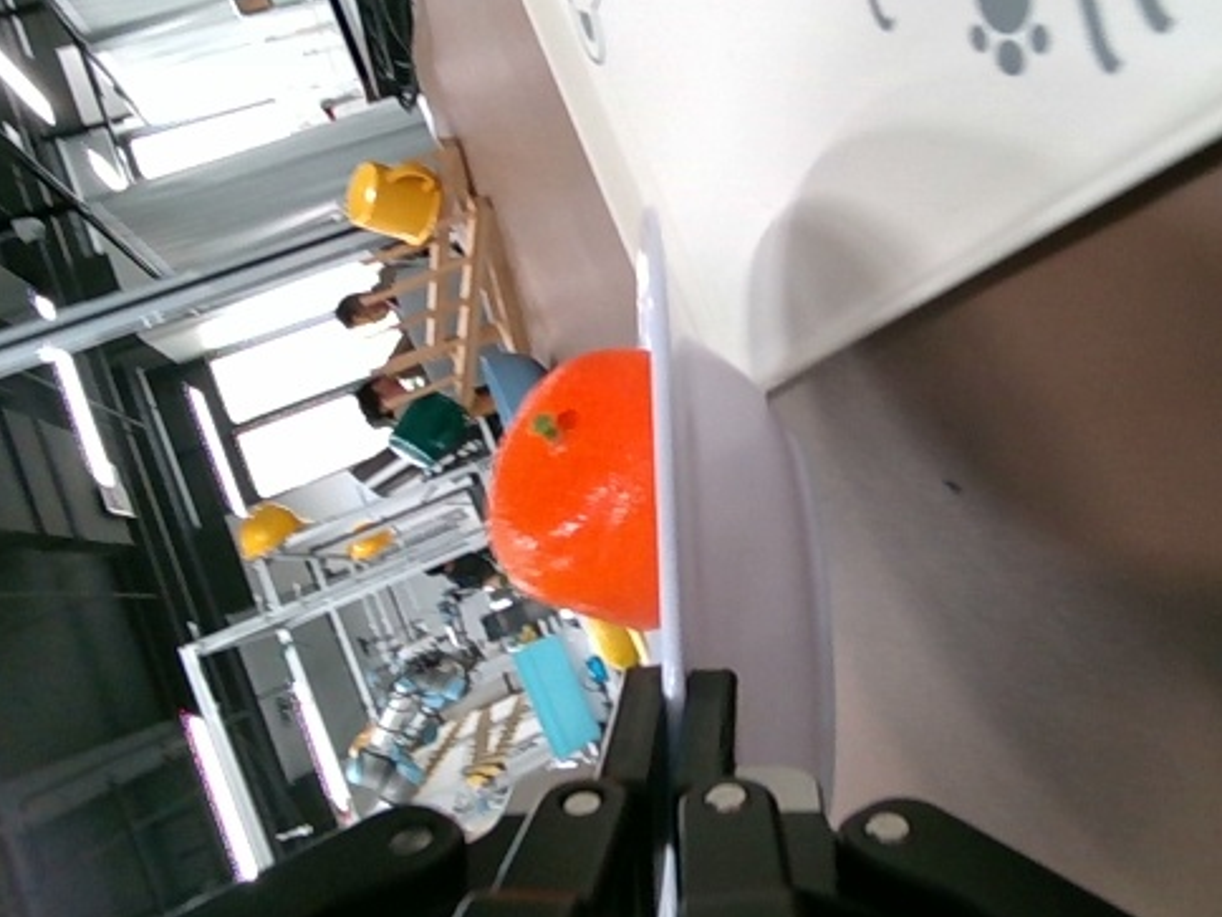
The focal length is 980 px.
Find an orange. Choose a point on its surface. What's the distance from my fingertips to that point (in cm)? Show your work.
Where the fingertips would meet: at (681, 719), depth ≈ 16.4 cm
Orange: at (574, 466), depth ≈ 23.4 cm
Ahead = object depth - fingertip depth = 23.4 - 16.4 = 7.0 cm
Right of the fingertips ≈ -3.0 cm
Down from the fingertips ≈ -3.5 cm
Distance = √(ahead² + right² + down²) = √(7.0² + (-3.0)² + (-3.5)²) = 8.4 cm
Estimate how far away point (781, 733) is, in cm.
17.7
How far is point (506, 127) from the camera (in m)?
0.69
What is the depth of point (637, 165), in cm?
40.4
